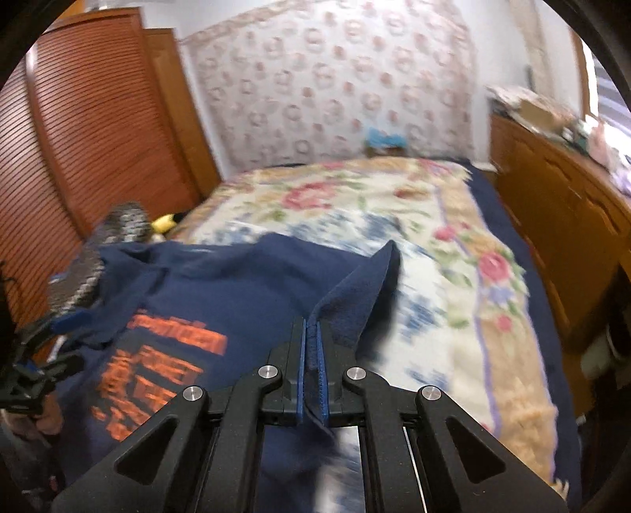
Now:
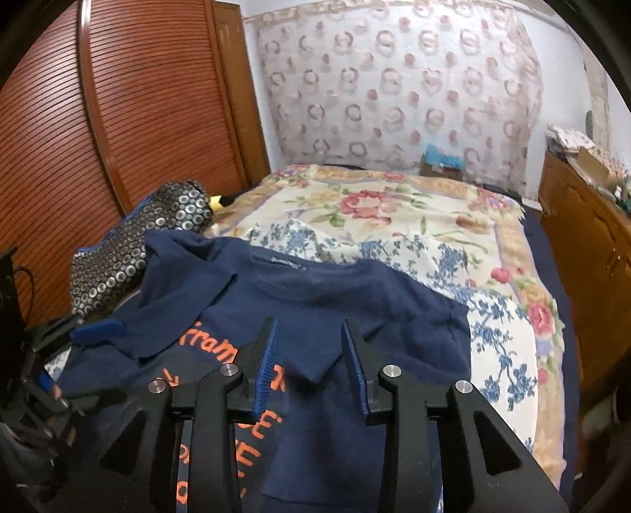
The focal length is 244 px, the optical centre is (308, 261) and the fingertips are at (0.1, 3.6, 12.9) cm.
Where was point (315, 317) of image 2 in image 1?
[225, 288]
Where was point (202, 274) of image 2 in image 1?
[146, 273]
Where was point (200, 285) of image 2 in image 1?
[145, 281]
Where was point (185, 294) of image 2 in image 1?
[133, 291]
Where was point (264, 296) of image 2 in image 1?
[187, 279]
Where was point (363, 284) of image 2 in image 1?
[267, 255]
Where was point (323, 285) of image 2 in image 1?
[228, 261]
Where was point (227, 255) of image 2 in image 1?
[163, 255]
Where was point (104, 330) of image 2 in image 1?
[74, 319]
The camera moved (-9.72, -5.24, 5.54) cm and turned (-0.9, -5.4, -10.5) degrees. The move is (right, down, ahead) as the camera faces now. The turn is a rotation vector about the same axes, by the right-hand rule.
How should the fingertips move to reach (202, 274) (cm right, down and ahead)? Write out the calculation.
In image 1: (146, 273)
Lens distortion: too large to triangulate
Depth by eye ~ 32.6 cm
Right of the camera ~ -15.2 cm
Down from the camera ~ 1.8 cm
From the fingertips = (right, down, depth) - fingertips = (-15.2, 1.8, 32.6) - (0.1, 3.6, 12.9) = (-15.3, -1.8, 19.7) cm
Between the fingers? no
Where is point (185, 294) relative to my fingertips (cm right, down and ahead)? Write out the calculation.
In image 1: (133, 291)
Lens distortion: too large to triangulate
Depth by eye ~ 29.9 cm
Right of the camera ~ -16.7 cm
Down from the camera ~ 4.6 cm
From the fingertips = (right, down, depth) - fingertips = (-16.7, 4.6, 29.9) - (0.1, 3.6, 12.9) = (-16.8, 1.0, 17.0) cm
Between the fingers? no
